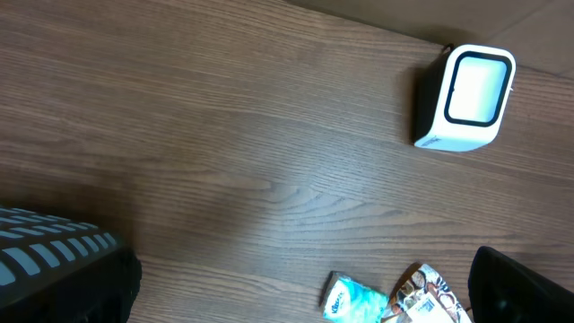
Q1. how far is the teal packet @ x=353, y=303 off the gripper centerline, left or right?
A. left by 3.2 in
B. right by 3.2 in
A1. B.

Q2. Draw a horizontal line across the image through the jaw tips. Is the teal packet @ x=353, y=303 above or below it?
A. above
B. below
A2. B.

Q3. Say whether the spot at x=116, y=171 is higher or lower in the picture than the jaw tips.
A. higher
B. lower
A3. A.

